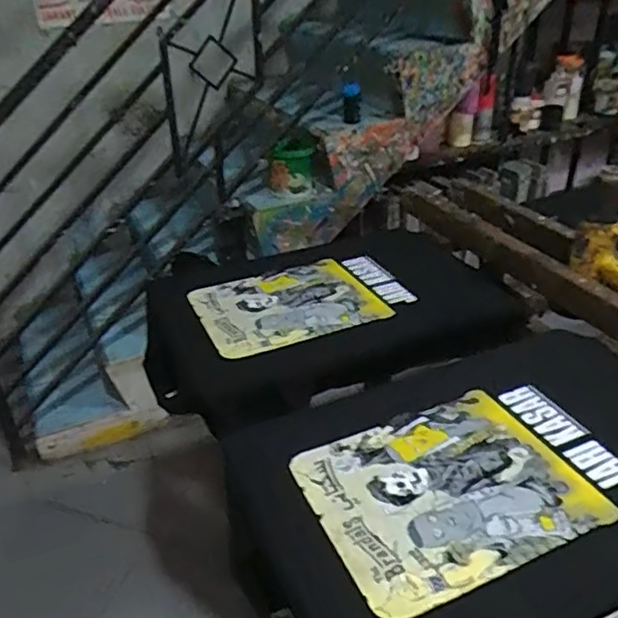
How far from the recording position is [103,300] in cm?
209.6

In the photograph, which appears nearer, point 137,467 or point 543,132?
point 137,467

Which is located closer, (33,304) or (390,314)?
(390,314)

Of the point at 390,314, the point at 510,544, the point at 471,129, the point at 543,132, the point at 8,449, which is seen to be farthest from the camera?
the point at 543,132

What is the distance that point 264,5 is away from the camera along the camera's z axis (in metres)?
1.73

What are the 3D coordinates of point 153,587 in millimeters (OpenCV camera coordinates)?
(-439, 784, 1693)

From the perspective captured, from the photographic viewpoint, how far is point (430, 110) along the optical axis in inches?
78.49

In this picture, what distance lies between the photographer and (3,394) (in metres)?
2.02

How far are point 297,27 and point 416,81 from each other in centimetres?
45.8

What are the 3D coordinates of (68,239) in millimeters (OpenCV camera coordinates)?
(-815, -235, 2037)

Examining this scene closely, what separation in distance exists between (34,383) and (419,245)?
1444mm

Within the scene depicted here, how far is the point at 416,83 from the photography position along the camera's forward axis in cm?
192.7

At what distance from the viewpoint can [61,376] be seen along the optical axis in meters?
2.04

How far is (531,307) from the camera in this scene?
1.12m

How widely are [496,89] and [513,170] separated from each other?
1.063ft

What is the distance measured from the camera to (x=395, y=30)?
2.05 meters

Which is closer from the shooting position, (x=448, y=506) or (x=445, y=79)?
(x=448, y=506)

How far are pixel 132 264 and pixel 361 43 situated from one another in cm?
109.8

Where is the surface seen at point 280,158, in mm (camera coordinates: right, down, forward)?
(-88, -465, 1849)

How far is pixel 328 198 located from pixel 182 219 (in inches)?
19.79

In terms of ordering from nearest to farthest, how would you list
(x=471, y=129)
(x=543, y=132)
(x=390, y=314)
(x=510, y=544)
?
(x=510, y=544), (x=390, y=314), (x=471, y=129), (x=543, y=132)

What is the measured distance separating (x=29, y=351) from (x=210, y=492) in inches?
31.42

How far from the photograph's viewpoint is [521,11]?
1.95m
